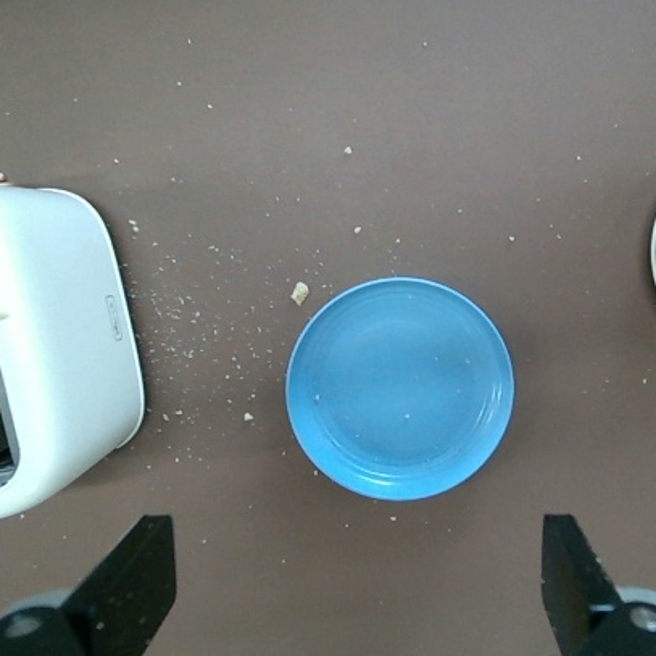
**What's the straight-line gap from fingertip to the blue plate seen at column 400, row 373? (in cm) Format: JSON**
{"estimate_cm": 39.5}

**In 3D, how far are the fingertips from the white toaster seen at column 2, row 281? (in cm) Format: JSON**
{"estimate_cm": 33.1}

